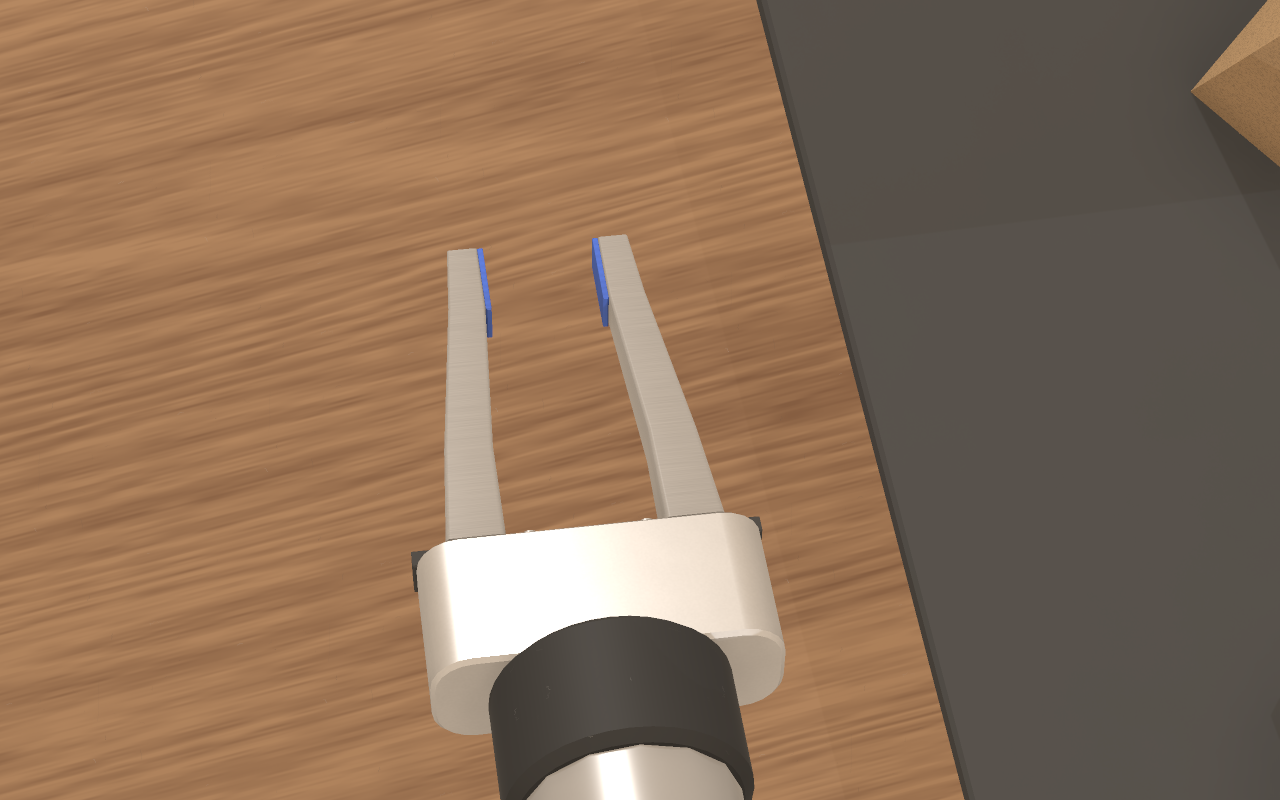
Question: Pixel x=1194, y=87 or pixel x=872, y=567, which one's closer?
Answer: pixel x=1194, y=87

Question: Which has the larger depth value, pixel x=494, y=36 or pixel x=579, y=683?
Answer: pixel x=494, y=36

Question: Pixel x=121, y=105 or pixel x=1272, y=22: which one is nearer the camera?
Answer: pixel x=1272, y=22

